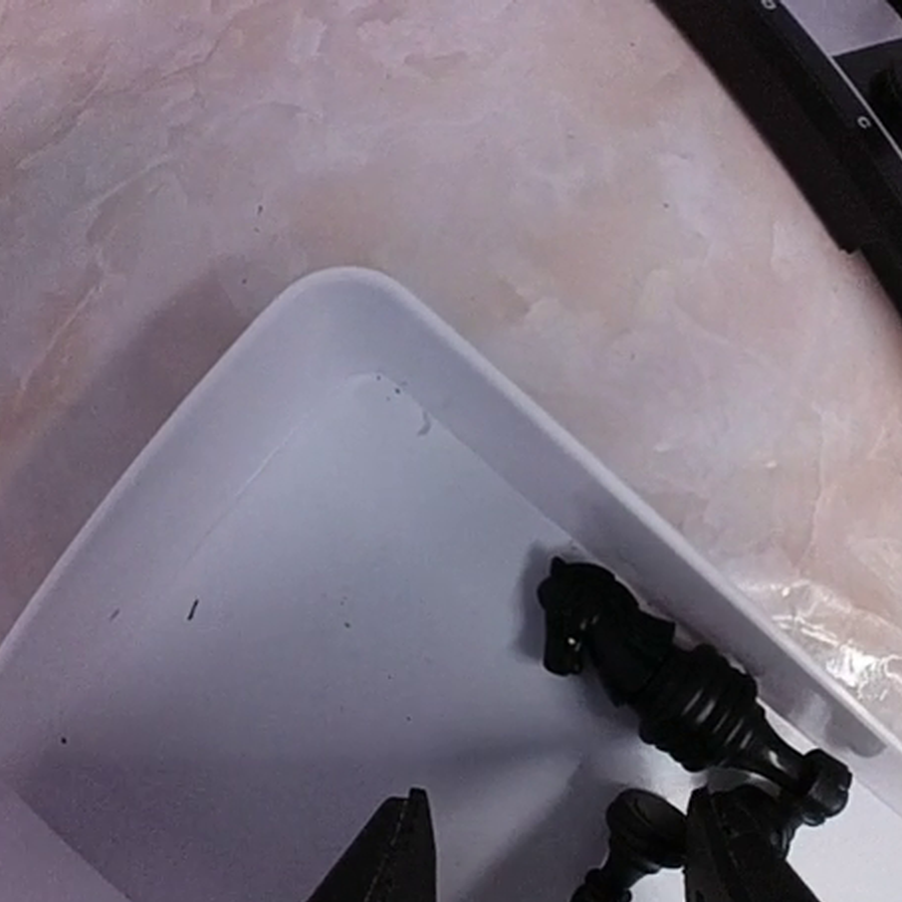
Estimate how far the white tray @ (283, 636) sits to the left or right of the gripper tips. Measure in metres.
For the white tray @ (283, 636): 0.042 metres left.
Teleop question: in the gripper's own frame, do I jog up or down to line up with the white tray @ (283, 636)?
It's up in the gripper's frame.
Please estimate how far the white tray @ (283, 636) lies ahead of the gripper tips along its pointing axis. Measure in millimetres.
That'd be 18 millimetres.
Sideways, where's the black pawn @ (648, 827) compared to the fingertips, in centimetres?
1.4 centimetres right, roughly.
